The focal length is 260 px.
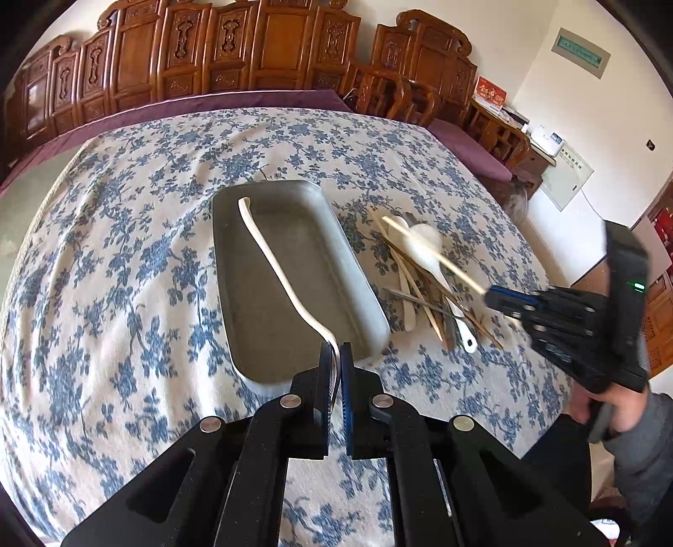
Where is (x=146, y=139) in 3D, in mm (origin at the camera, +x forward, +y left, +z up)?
(362, 392, 305)

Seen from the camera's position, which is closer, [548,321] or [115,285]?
[548,321]

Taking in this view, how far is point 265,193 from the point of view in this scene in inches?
10.77

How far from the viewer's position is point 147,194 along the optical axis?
0.29 metres

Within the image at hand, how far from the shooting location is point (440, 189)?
457 mm

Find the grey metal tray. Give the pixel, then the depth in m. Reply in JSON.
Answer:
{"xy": [362, 303], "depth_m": 0.237}

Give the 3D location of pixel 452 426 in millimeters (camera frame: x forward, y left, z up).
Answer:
(66, -36, -43)

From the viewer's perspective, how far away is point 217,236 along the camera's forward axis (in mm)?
235

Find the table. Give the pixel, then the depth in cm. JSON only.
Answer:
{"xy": [126, 253], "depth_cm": 23.4}

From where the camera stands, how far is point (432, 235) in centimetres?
29.3

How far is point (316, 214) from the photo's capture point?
0.30m

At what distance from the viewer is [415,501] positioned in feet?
0.13

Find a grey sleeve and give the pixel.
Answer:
[646, 443]

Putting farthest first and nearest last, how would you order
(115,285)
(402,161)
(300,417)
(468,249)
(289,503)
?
(402,161), (468,249), (115,285), (289,503), (300,417)

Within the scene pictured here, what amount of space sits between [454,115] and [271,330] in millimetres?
1686

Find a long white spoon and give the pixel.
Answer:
(273,265)

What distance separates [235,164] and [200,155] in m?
0.07

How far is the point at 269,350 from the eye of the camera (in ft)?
0.73

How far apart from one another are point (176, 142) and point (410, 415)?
0.55m

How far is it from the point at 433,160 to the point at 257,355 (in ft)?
1.87

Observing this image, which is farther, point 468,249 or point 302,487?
point 468,249
